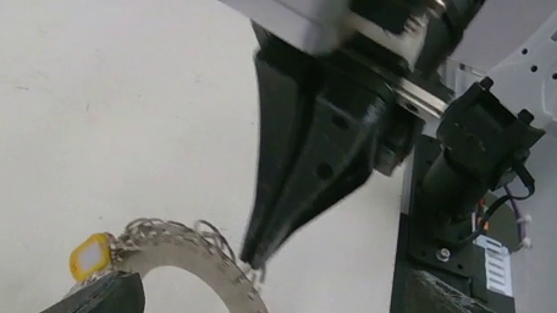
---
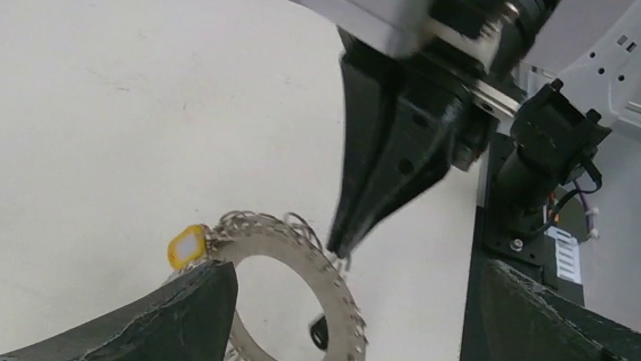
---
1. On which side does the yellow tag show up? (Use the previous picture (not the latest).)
Left
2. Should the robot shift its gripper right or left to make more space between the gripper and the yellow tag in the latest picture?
Right
